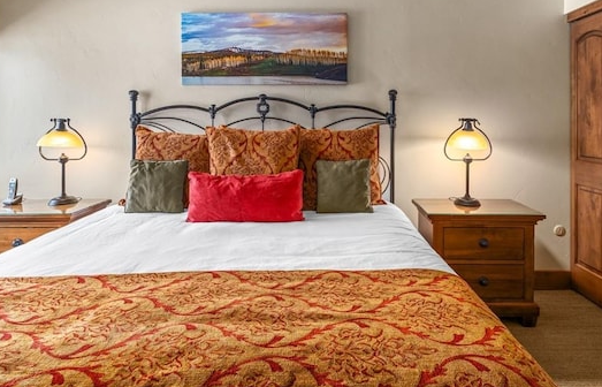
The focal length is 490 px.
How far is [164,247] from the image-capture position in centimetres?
202

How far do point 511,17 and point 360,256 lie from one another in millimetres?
2446

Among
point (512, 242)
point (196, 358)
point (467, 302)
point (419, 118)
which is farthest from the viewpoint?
point (419, 118)

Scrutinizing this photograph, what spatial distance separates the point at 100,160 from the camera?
3408mm

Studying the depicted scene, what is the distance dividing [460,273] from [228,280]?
5.86 ft

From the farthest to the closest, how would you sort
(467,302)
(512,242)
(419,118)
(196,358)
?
(419,118)
(512,242)
(467,302)
(196,358)

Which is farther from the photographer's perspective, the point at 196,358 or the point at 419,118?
the point at 419,118

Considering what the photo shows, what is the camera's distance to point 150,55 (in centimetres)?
335

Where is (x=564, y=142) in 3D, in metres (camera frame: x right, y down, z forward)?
(1.84, -0.36, 3.47)

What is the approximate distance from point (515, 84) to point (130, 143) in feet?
8.92

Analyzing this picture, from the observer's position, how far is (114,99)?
337 cm

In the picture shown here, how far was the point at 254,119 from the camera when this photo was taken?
338cm

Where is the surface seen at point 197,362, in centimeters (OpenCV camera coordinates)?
(-21, 34, 98)

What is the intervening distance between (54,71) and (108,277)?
235 cm

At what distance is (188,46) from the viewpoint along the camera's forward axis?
131 inches

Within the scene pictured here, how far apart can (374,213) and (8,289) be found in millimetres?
1823

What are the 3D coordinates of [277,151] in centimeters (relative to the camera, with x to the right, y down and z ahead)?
(-13, -24, 276)

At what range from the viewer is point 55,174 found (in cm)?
341

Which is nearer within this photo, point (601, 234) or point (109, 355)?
point (109, 355)

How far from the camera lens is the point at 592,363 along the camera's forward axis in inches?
96.8

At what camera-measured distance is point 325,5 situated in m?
3.35

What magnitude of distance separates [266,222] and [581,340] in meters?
1.85
